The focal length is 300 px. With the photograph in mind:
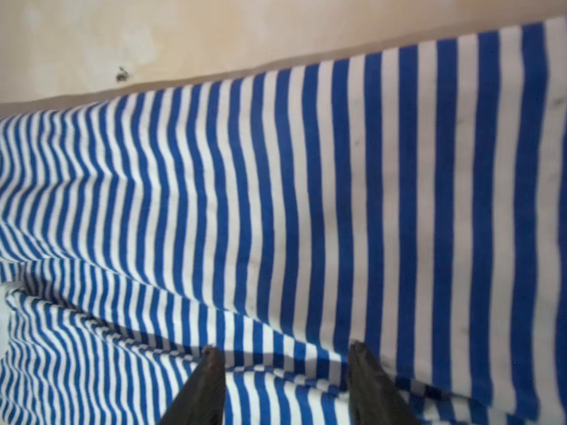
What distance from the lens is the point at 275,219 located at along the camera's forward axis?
113 mm

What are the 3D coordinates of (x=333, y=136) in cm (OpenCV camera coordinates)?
(1.6, -2.4, 9.7)

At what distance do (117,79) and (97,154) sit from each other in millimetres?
35

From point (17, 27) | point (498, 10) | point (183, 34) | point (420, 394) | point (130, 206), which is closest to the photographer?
point (498, 10)

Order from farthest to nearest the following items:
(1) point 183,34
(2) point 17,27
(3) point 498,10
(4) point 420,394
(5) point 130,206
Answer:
(2) point 17,27 > (5) point 130,206 > (1) point 183,34 > (4) point 420,394 > (3) point 498,10

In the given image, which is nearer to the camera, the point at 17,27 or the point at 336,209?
the point at 336,209

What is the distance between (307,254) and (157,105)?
3.30 inches

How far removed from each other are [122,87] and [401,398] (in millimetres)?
156

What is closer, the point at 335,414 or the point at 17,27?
the point at 335,414

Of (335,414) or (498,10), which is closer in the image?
(498,10)

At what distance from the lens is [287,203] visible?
4.30 inches

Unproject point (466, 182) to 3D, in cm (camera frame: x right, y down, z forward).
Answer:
(5.2, -0.8, 8.5)

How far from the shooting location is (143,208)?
139 millimetres

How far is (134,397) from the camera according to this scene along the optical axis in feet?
0.544

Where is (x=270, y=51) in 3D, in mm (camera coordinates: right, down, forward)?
(-5, -55, 106)

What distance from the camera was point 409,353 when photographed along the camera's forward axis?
97 mm

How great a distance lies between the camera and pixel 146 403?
16.2 cm

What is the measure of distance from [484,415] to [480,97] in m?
0.085

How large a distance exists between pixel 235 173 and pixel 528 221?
9.3 centimetres

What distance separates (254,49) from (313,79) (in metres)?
0.029

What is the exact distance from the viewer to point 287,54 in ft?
0.340

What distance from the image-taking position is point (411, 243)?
93mm

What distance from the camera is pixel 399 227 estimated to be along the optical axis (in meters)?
0.094
